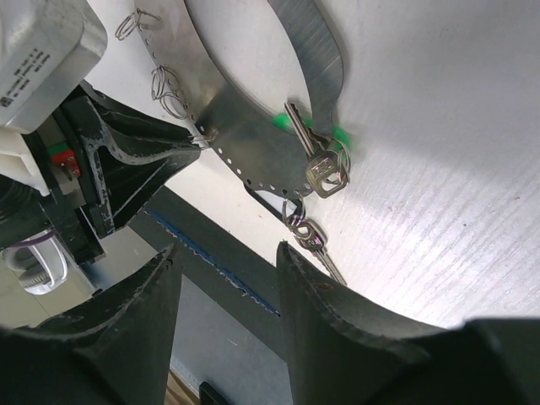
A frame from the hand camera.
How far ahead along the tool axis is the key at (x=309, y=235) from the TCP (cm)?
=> 5.1cm
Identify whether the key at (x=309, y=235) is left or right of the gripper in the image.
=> right
